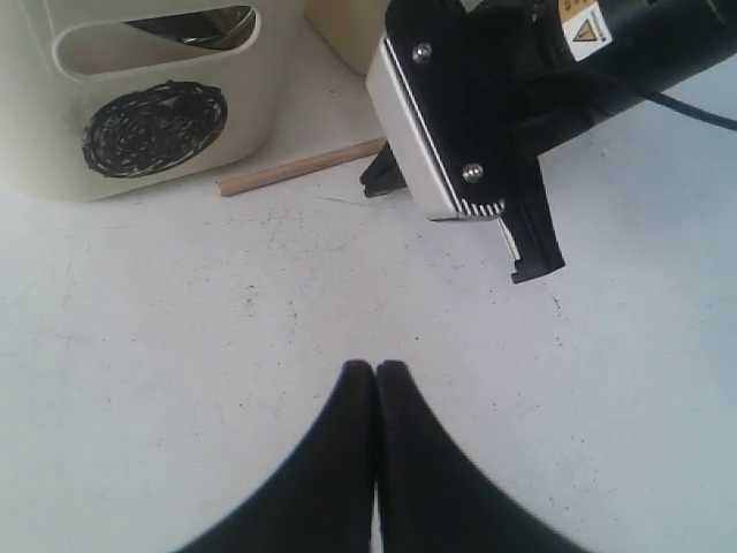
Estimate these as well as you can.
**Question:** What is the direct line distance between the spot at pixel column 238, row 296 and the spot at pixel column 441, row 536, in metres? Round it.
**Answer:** 0.25

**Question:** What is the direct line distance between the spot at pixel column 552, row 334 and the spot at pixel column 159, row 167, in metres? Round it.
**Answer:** 0.24

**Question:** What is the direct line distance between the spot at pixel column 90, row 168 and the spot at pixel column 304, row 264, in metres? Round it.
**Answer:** 0.12

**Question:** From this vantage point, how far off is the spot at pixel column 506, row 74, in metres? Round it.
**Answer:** 0.21

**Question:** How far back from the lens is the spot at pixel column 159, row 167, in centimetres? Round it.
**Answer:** 30

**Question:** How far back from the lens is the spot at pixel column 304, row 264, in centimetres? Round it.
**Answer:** 32

